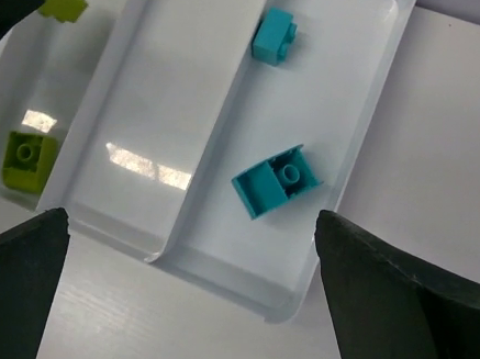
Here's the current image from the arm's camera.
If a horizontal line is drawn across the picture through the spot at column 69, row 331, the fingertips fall above it.
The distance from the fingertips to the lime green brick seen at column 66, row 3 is 8.7 inches.
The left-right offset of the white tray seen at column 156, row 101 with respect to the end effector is 1.4 inches left.
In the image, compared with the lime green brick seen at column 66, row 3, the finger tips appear lower.
